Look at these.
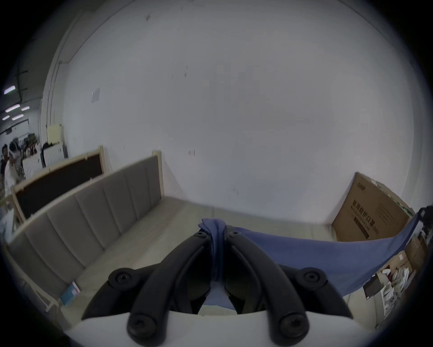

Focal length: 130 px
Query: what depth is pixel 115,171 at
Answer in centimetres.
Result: 54.1 cm
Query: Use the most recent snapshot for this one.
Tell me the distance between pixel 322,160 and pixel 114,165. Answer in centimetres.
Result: 182.6 cm
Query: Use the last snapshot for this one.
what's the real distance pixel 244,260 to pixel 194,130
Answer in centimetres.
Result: 80.2 cm
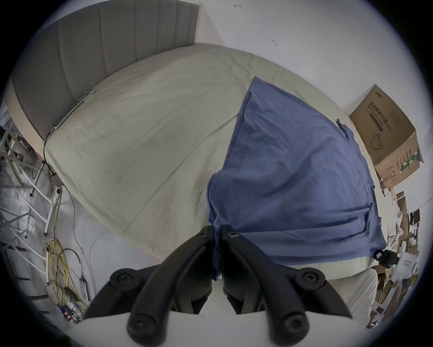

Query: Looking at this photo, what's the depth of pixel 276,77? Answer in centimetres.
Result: 42.3 cm
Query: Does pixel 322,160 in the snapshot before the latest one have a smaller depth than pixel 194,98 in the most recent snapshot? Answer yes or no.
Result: no
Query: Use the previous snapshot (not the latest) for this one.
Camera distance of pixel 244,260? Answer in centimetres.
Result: 6.3 cm
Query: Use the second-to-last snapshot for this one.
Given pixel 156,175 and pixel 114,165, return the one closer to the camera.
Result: pixel 156,175
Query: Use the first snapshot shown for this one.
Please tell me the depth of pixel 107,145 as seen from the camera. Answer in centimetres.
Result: 101.6 cm
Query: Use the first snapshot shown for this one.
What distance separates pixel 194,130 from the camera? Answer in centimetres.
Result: 78.0 cm
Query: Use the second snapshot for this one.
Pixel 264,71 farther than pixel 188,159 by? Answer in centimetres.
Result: 26.8 cm
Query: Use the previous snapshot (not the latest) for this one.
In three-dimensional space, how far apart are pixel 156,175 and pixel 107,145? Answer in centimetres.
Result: 79.3 cm
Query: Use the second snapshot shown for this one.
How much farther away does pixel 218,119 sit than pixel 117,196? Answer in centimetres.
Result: 8.5 cm
